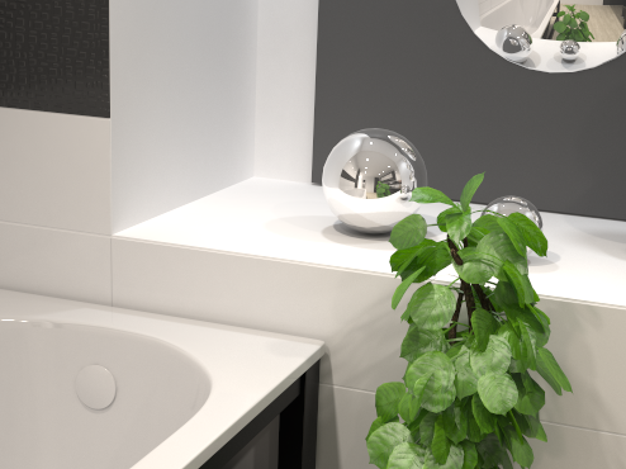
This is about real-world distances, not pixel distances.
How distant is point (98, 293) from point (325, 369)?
0.60 m

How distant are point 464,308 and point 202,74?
107 cm

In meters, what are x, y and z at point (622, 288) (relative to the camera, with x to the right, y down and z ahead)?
(0.68, 0.12, 2.43)

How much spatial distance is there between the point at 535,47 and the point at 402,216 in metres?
0.68

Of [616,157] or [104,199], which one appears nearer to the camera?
[104,199]

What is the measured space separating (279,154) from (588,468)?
57.1 inches

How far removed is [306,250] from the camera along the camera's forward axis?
263 centimetres

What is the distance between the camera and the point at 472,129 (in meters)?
3.17

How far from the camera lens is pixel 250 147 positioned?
3.42 metres

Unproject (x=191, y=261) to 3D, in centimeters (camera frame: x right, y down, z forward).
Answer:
(-28, 6, 263)

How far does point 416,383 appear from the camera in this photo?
6.81 feet

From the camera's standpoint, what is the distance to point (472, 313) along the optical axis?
2212 millimetres

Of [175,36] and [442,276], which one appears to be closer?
[442,276]

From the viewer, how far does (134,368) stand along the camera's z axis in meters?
2.56

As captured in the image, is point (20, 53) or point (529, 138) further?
point (529, 138)

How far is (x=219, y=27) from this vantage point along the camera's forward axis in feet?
10.2

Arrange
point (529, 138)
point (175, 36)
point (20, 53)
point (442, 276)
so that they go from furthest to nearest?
point (529, 138), point (175, 36), point (20, 53), point (442, 276)

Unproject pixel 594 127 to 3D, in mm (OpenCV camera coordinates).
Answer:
(770, -292, 3047)

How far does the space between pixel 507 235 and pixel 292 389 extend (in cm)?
62

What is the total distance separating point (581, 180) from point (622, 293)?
2.49ft

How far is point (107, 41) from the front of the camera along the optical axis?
259 cm

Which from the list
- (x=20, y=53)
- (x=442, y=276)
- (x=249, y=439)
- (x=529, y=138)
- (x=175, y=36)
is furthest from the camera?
(x=529, y=138)

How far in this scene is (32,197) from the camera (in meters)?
2.75
